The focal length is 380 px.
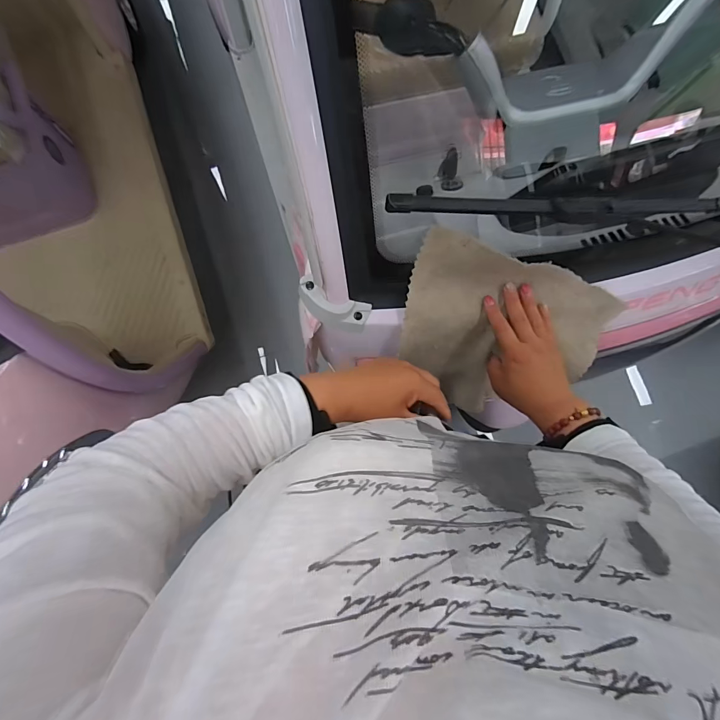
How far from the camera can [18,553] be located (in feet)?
0.610

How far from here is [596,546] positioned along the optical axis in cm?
15.8

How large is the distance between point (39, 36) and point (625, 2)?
174.5 centimetres

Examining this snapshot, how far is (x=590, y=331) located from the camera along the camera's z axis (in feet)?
1.699

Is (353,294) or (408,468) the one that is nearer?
(408,468)

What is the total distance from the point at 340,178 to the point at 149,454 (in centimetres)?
28.0

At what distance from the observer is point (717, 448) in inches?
53.52

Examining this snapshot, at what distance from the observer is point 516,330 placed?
46.2 cm

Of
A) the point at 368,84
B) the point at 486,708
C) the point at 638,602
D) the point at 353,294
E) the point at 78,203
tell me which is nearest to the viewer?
the point at 486,708

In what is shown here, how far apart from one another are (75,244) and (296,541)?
49.35 inches

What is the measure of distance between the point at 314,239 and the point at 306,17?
0.555ft

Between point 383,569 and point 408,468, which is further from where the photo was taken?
point 408,468

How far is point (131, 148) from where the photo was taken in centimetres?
117.9

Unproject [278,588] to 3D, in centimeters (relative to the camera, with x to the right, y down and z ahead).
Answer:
(-2.9, 8.2, 13.7)

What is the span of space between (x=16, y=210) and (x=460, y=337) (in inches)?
45.58

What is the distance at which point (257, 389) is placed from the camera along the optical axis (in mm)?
325

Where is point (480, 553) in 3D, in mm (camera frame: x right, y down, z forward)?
(45, 73, 143)

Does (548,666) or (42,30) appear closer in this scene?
(548,666)

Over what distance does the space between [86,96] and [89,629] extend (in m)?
1.565

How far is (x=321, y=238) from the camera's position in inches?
15.34

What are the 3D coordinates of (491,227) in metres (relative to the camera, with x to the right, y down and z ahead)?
(0.177, -0.178, 0.511)

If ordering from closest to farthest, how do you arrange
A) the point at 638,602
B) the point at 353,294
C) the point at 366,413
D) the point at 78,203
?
the point at 638,602
the point at 366,413
the point at 353,294
the point at 78,203

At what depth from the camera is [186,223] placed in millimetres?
1315
